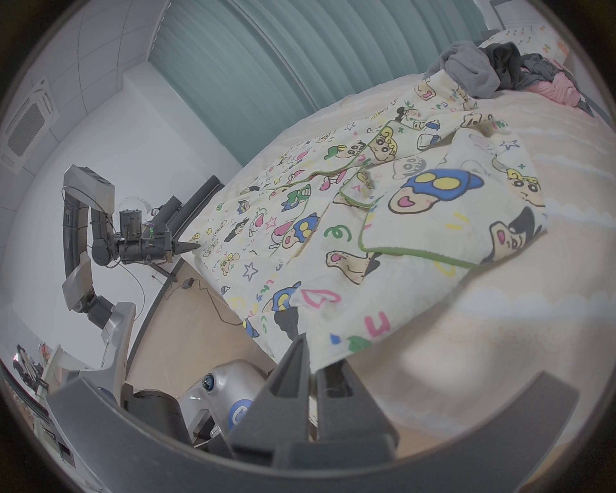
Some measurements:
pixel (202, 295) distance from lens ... 120.7 centimetres.
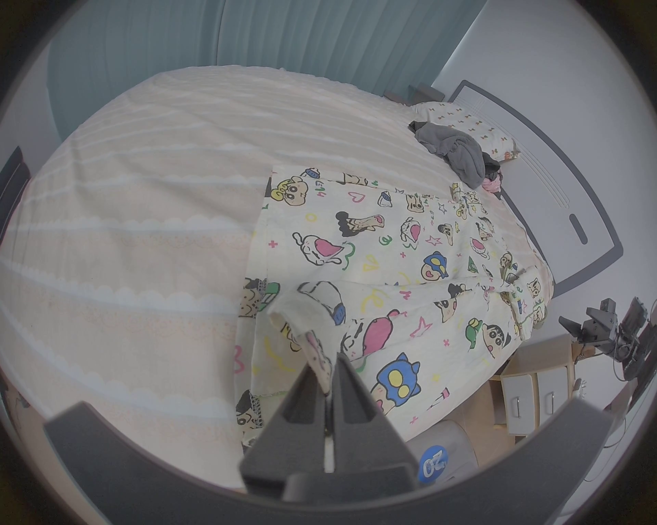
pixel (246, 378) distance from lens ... 10.4 centimetres.
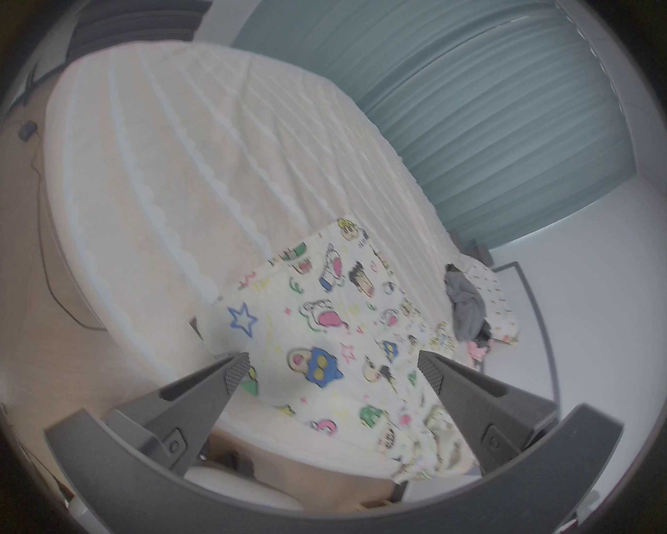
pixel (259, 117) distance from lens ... 26.9 centimetres.
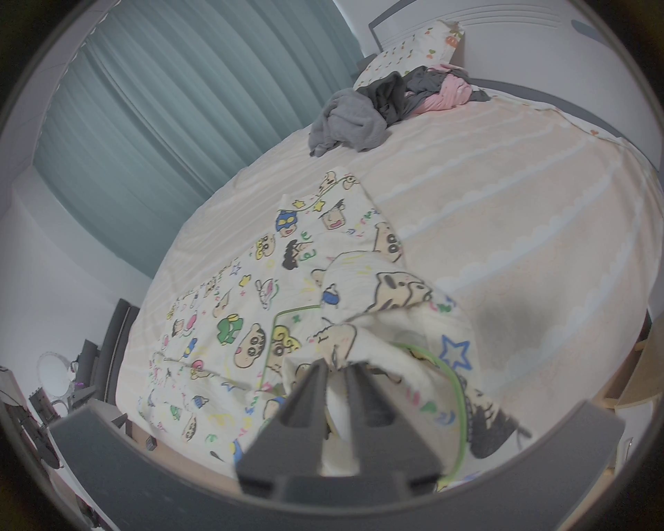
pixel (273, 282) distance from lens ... 22.6 centimetres.
